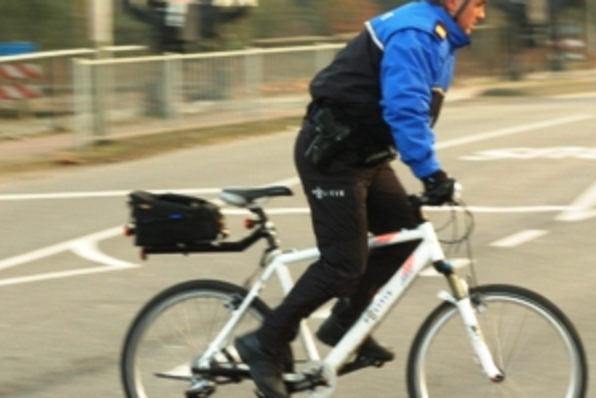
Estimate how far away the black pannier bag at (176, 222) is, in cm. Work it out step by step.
Edge pixels: (131, 218), (223, 218)
Physical size ≈ 34.6 cm
Apparent size = 223 − 131 = 92 px
Focal length ≈ 1460 px
Depth = focal length × physical size / apparent size = 1460 × 34.6 / 92 = 549.1 cm
